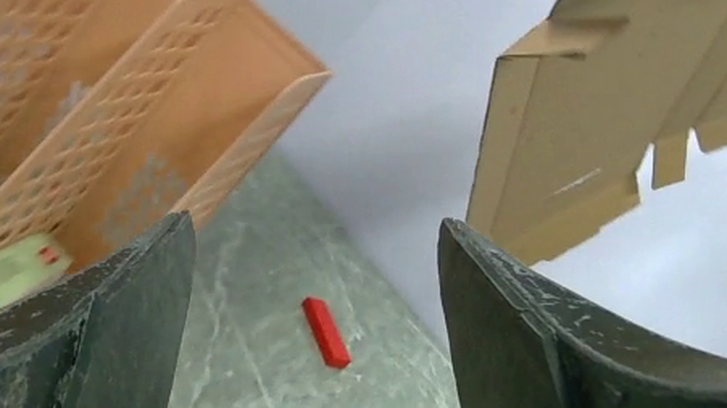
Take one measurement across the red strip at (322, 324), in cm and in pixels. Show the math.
Actual size ~ 8.9 cm
Edge pixels: (310, 296), (341, 367)
Size in the image = sqrt((341 - 310)**2 + (367 - 296)**2) = 77 px
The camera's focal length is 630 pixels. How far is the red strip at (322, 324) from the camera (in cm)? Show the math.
Distance = focal length * actual size / size in the image = 630 * 8.9 / 77 = 72.8 cm
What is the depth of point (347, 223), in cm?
103.7
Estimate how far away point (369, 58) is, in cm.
103.3
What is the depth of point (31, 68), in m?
0.445
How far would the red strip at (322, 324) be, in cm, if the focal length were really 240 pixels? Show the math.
Distance = focal length * actual size / size in the image = 240 * 8.9 / 77 = 27.7 cm
